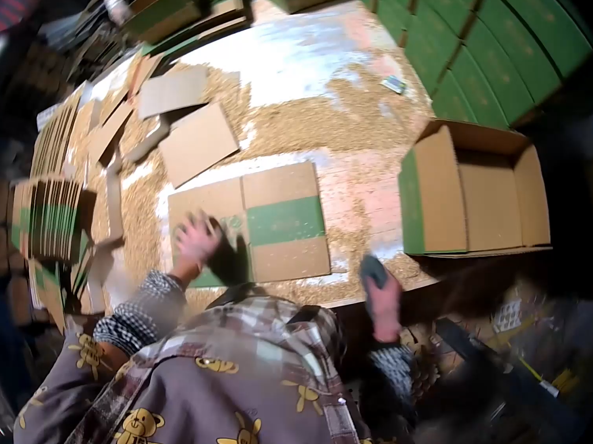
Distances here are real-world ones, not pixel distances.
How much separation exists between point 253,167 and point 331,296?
14.63 inches

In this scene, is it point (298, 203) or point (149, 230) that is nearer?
point (298, 203)

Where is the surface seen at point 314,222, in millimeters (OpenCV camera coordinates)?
(41, 2, 556)

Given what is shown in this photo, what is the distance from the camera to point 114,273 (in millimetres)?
647

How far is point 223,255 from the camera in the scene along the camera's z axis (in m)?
1.256

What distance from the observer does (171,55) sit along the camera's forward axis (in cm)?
67.4

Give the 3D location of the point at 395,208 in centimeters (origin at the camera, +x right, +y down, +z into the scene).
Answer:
(23.3, -3.2, 53.3)

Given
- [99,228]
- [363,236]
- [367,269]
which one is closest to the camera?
[367,269]

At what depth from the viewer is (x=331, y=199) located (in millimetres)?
562

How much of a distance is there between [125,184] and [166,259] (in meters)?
0.319

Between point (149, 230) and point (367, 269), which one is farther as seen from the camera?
point (149, 230)

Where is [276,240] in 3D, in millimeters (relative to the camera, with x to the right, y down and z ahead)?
(-48, 45, 567)

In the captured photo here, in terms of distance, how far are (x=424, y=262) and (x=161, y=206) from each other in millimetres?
733

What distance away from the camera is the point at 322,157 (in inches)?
22.62

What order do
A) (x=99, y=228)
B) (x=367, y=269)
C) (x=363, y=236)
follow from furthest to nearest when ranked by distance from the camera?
(x=99, y=228) → (x=363, y=236) → (x=367, y=269)

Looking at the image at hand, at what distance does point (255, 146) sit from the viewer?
60.0 cm

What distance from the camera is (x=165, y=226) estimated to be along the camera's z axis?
0.625m

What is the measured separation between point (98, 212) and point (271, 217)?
592 millimetres

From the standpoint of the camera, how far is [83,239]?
0.570 meters

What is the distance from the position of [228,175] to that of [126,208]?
0.381 meters

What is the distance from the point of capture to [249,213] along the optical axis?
1.927ft

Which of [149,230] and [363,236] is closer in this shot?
[363,236]

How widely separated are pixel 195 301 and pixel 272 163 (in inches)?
16.62
